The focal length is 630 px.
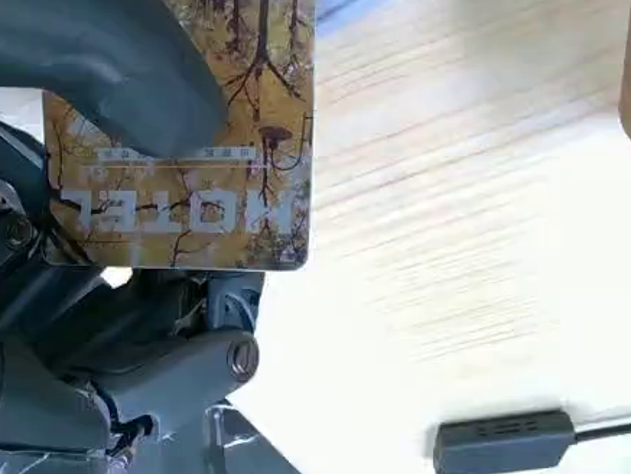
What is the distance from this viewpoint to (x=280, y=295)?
0.29 m

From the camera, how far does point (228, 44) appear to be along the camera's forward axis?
119mm

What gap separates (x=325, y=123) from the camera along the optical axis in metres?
0.22

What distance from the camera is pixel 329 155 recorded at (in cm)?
22.9

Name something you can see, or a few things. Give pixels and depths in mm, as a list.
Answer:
- card (260,104): 123 mm
